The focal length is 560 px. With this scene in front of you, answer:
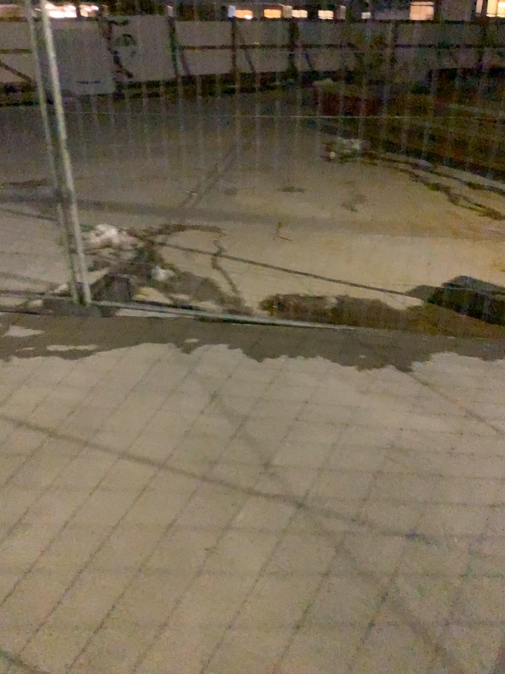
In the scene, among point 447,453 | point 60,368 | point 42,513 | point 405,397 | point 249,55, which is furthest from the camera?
point 60,368

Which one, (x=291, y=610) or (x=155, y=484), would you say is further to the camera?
(x=155, y=484)

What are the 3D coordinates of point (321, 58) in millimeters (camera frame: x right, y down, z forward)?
(339, -1324, 2727)

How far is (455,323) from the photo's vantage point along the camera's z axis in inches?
144

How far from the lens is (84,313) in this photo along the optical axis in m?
3.73

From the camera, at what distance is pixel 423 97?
8.87 ft

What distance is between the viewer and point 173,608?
5.31ft

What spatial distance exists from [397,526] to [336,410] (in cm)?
71

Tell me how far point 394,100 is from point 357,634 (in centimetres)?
234

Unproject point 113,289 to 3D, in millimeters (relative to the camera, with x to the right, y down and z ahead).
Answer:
(-1003, -290, 4055)

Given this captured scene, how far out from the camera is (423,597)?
1608 mm

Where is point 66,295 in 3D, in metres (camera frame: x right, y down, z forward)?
(-1.35, -0.25, 4.05)

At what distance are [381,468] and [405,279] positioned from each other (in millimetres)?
2539

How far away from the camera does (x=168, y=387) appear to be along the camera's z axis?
276cm

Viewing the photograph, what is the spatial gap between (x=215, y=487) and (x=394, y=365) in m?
1.22

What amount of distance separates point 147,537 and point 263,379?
3.57 ft

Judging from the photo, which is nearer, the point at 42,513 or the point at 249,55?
the point at 42,513

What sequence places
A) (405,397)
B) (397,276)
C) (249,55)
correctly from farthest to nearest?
(397,276) > (249,55) > (405,397)

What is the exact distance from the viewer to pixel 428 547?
178cm

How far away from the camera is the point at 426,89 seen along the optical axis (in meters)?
2.69

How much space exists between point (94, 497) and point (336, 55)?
227cm

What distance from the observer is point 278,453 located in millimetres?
2252

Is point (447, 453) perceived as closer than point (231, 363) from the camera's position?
Yes
